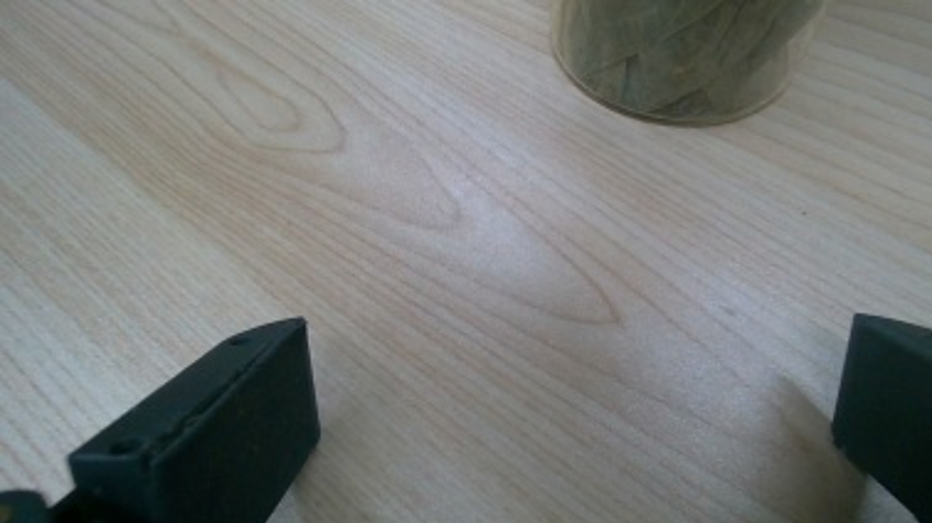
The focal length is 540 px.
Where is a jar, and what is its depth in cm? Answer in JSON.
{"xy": [686, 62], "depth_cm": 11.5}
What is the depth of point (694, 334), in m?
0.104
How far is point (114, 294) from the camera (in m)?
0.109
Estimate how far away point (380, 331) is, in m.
0.105
